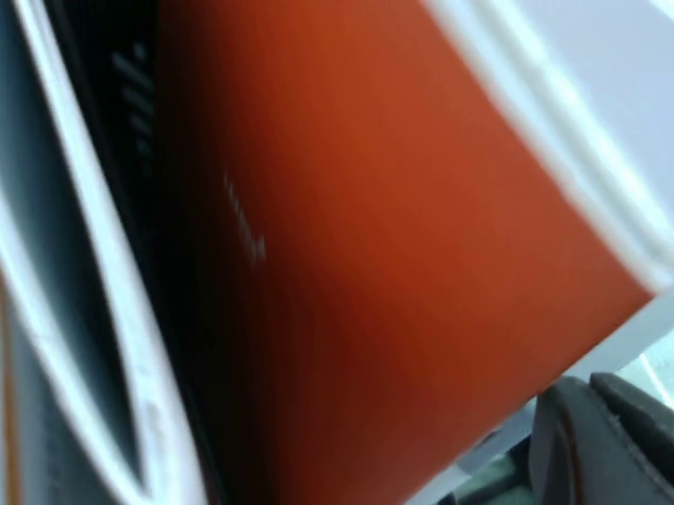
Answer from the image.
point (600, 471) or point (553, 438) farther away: Point (553, 438)
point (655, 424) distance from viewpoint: 93 mm
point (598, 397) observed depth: 102 mm
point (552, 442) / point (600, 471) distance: 23 mm
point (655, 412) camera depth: 96 mm
